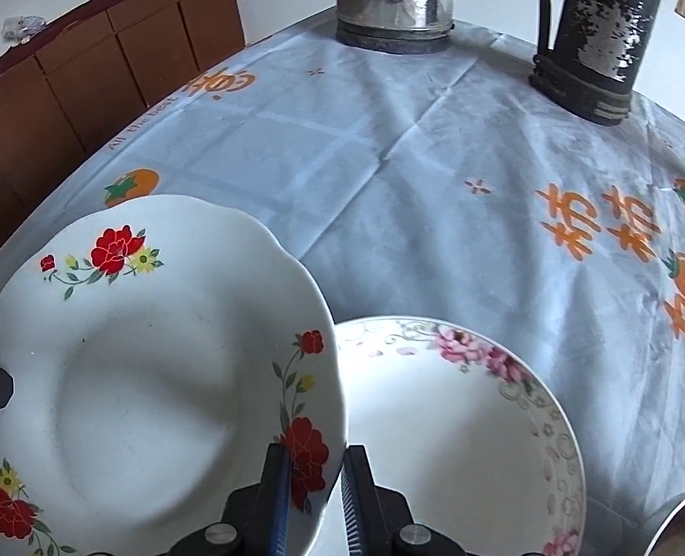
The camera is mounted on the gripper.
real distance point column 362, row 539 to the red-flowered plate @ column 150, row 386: 11.7 centimeters.
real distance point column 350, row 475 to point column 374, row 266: 17.3 centimeters.
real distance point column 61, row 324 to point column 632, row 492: 32.4 centimeters.
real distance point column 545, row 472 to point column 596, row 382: 8.5 centimeters.
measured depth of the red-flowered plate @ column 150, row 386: 14.9 centimeters.
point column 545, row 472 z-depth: 15.8 centimeters.
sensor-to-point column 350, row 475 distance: 9.7 centimeters.
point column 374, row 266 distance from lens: 25.9 centimeters.
